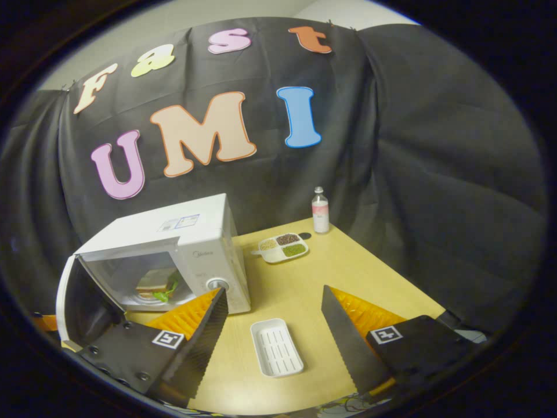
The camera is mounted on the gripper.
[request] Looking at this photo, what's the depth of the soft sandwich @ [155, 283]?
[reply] 376 mm.
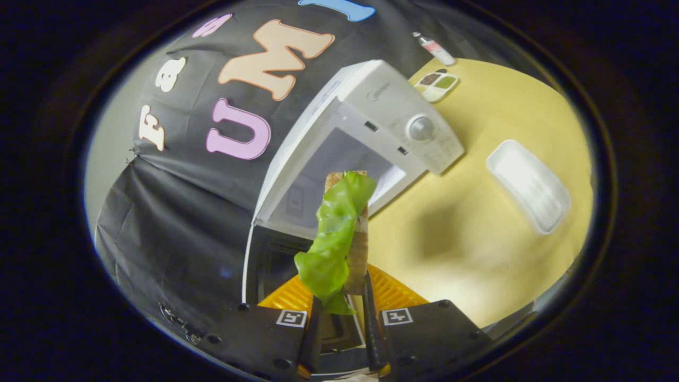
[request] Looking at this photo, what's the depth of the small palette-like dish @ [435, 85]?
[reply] 349 mm.
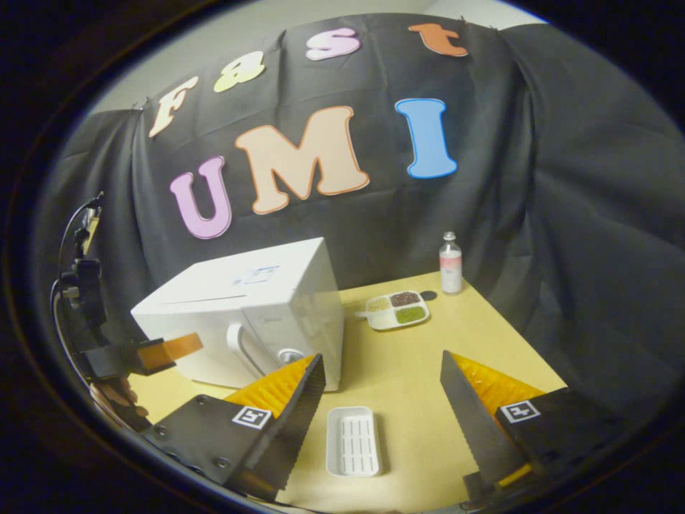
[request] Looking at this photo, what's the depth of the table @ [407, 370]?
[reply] 372 mm.
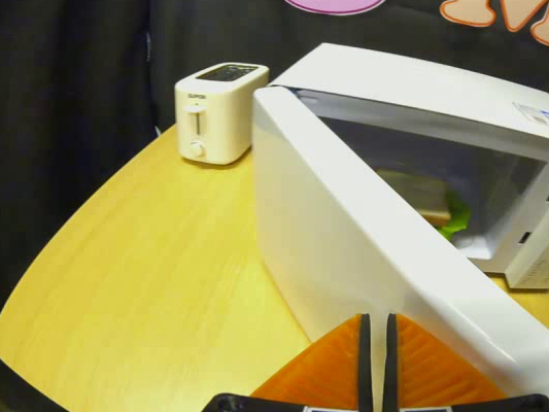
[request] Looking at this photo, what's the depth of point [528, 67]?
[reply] 462 mm.
